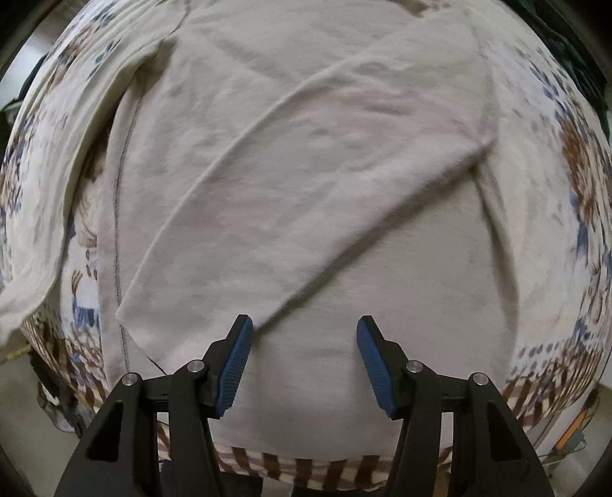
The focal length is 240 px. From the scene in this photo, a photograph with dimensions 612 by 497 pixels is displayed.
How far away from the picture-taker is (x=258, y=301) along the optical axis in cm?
11.7

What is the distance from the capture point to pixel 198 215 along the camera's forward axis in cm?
12.0

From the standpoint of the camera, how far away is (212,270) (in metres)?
0.119

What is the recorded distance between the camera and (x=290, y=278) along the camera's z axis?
11.4cm

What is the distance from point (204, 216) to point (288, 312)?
0.069 meters

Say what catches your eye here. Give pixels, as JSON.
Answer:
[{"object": "floral blanket", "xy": [565, 161]}]

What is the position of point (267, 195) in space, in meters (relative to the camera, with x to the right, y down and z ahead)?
(-0.018, -0.031, 0.116)

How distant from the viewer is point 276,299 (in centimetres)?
11.5

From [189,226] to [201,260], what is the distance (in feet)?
0.070

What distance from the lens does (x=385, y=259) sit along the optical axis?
4.46 inches

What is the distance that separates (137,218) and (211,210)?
6.6cm

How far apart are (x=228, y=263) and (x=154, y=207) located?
0.071 metres

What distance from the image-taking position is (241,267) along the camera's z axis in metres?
0.118

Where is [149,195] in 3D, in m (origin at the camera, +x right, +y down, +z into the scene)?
(-0.105, -0.042, 0.132)

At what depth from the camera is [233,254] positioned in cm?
11.8
